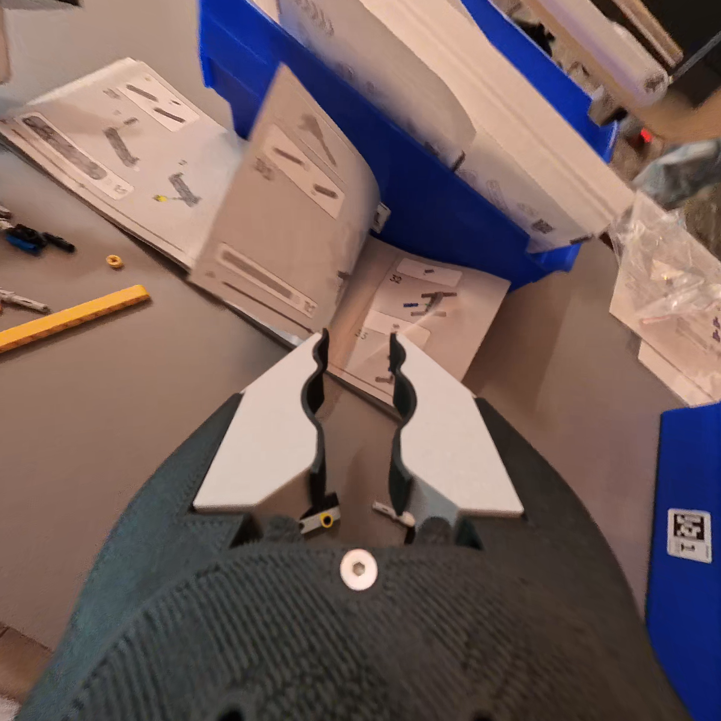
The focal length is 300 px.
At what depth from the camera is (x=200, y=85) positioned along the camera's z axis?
0.878 feet

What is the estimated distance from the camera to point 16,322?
18.0cm

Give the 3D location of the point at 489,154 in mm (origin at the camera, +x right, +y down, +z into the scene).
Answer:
(71, -114, 167)

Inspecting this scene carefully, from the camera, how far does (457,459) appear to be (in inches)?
2.87

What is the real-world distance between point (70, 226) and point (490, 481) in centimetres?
28.7

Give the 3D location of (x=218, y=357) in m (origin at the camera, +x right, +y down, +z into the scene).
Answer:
(-0.099, -0.002, 0.212)

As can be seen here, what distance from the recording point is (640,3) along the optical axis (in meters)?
0.219

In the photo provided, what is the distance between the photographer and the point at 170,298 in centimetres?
21.2

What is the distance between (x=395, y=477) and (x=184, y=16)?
442 mm

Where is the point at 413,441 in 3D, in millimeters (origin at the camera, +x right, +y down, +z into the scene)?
(14, 21, 78)

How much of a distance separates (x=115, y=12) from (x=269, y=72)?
196 millimetres

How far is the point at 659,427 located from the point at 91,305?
53.8 cm

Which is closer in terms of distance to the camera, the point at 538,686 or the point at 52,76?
the point at 538,686

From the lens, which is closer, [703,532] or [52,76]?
[52,76]

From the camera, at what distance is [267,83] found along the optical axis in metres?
0.205

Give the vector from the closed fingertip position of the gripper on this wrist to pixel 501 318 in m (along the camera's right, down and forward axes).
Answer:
(0.144, -0.028, 0.157)

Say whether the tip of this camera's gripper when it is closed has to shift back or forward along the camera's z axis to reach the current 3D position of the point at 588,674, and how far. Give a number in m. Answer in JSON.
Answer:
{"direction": "back", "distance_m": 0.113}

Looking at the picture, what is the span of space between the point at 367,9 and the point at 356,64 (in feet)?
0.099

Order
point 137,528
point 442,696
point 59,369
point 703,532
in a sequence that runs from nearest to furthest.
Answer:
point 442,696 < point 137,528 < point 59,369 < point 703,532

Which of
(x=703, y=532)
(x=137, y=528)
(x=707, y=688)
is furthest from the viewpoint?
(x=703, y=532)

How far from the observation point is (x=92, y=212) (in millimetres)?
211

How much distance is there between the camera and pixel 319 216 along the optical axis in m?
0.186

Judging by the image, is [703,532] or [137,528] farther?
[703,532]

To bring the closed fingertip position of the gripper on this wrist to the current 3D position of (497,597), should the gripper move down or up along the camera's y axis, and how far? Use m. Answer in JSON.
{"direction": "down", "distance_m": 0.051}

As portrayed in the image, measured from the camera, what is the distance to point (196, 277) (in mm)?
142

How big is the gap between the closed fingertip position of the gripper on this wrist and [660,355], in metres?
0.438

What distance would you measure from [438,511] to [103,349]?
0.222 m
